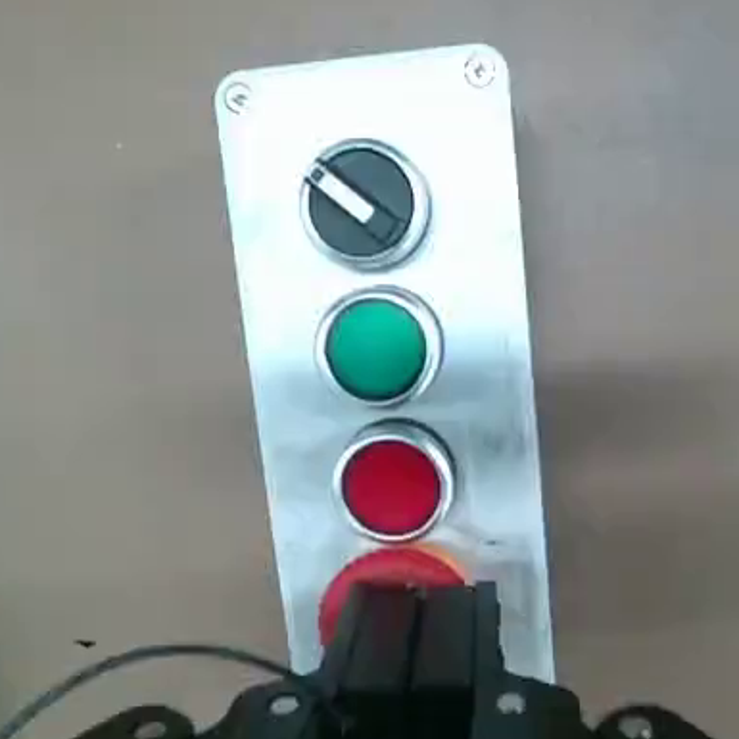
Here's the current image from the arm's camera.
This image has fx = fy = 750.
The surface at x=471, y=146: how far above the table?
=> approximately 0.07 m
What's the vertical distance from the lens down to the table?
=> approximately 0.25 m
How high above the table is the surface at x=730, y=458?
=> approximately 0.00 m
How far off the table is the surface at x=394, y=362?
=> approximately 0.08 m
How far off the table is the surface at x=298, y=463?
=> approximately 0.07 m
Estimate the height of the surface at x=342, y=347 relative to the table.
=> approximately 0.08 m
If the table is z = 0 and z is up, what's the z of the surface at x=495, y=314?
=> approximately 0.07 m
